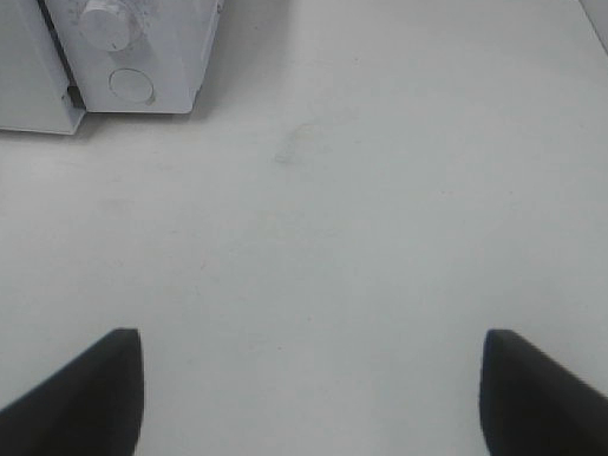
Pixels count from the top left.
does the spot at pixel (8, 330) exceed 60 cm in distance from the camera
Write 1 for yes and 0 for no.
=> 0
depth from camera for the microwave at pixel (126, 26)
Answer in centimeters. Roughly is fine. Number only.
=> 44
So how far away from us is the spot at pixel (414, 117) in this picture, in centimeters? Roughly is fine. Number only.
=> 53
